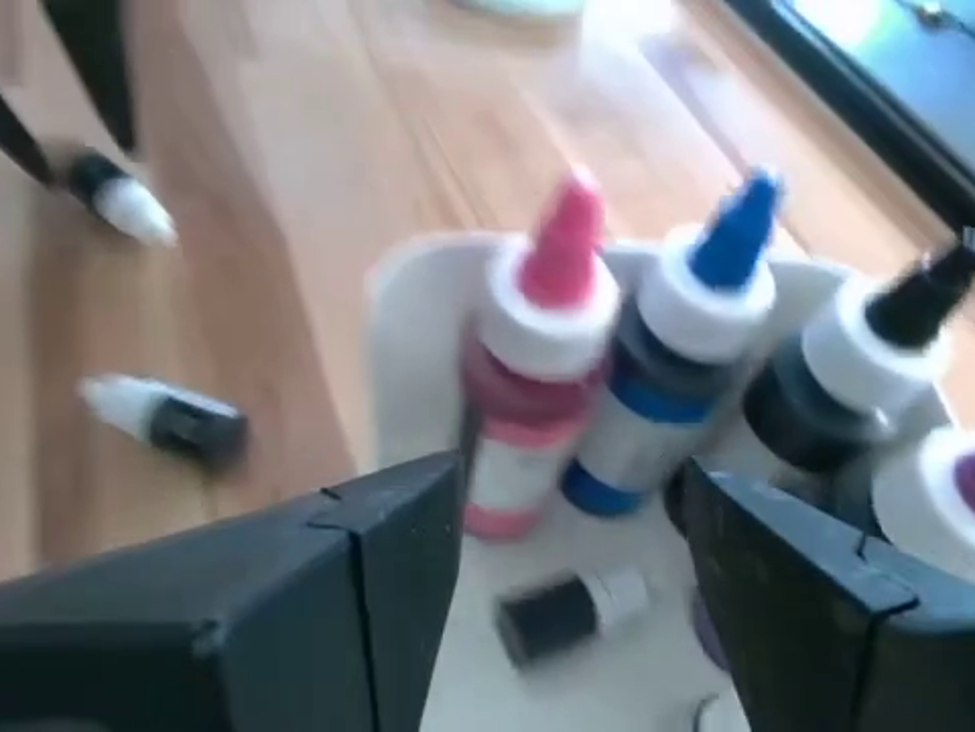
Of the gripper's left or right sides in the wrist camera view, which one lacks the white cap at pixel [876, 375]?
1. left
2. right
1. left
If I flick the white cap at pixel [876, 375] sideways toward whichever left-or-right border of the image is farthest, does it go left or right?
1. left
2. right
1. left
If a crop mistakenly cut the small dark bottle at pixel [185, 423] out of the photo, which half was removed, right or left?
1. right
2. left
2. left
